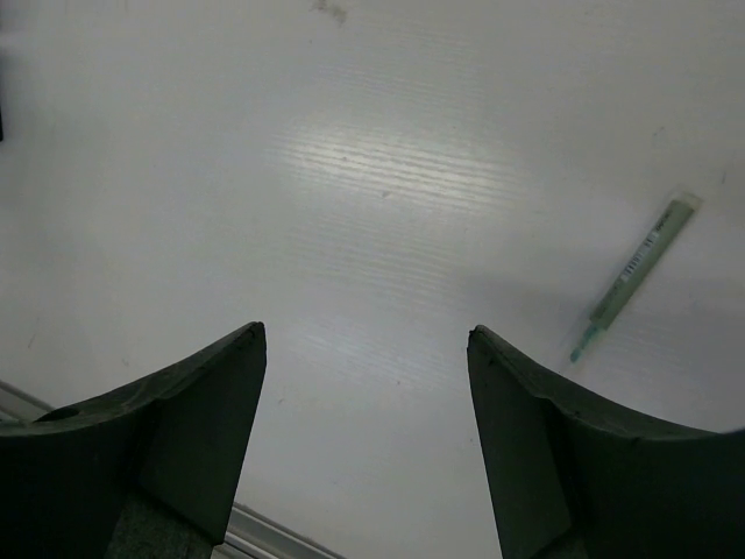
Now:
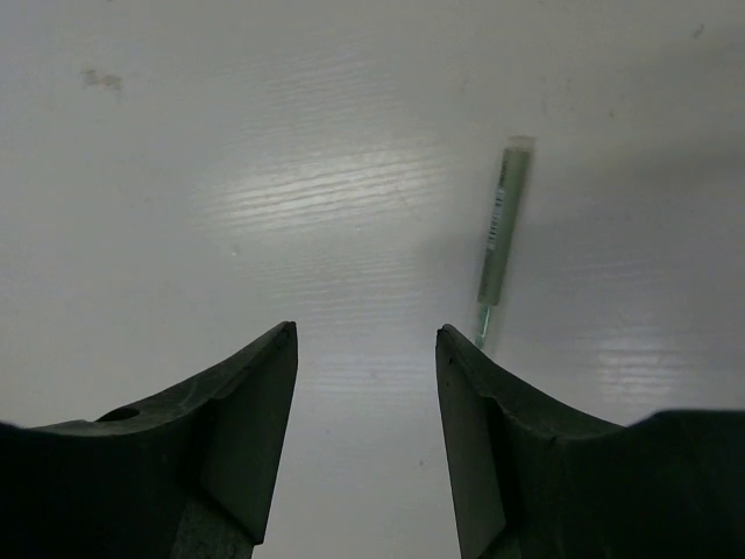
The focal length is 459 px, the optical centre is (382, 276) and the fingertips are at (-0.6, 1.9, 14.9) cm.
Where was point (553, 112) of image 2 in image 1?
[732, 184]
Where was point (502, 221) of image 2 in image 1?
[644, 260]
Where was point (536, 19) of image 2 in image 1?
out of view
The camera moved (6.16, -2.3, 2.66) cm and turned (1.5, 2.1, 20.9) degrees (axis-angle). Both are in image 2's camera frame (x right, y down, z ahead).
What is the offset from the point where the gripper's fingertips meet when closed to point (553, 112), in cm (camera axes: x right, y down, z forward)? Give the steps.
Same point in image 1: (732, 184)
Lens distortion: small
Corrected for the turn = (732, 184) rotated by (-1.5, -2.1, -20.9) degrees = (652, 87)
Parallax in x = 652 - 553 = 99 px
Pixels from centre = 652 - 382 = 270 px
Depth = (focal length × move right - pixels from centre × move ahead) / parallax = (459 × 6.16 - 270 × 2.66) / 99 = (2827.44 - 718.2) / 99 = 2109.24 / 99 = 21.3 cm
Right of the camera = (x - centre x) × depth / focal length = (553 - 382) × 21.3 / 459 = 7.9 cm
Down from the camera = (y - centre y) × depth / focal length = (112 - 276) × 21.3 / 459 = -7.6 cm
Offset = (right, down, depth) - fingertips = (7.9, -7.6, 21.3) - (-0.6, 1.9, 14.9) = (8.5, -9.5, 6.4) cm
Between the fingers? no
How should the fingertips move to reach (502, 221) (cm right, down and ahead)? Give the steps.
Same point in image 1: (644, 260)
Lens distortion: small
Corrected for the turn = (644, 260) rotated by (-1.5, -2.1, -20.9) degrees = (602, 185)
Parallax in x = 602 - 502 = 100 px
Pixels from centre = 602 - 382 = 220 px
Depth = (focal length × move right - pixels from centre × move ahead) / parallax = (459 × 6.16 - 220 × 2.66) / 100 = (2827.44 - 585.2) / 100 = 2242.24 / 100 = 22.4 cm
Right of the camera = (x - centre x) × depth / focal length = (502 - 382) × 22.4 / 459 = 5.9 cm
Down from the camera = (y - centre y) × depth / focal length = (221 - 276) × 22.4 / 459 = -2.7 cm
Offset = (right, down, depth) - fingertips = (5.9, -2.7, 22.4) - (-0.6, 1.9, 14.9) = (6.5, -4.6, 7.5) cm
Between the fingers? no
